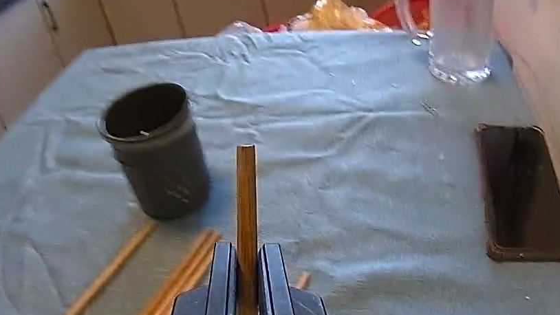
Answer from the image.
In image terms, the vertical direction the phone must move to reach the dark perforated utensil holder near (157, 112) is up.
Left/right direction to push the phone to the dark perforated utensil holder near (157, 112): left.
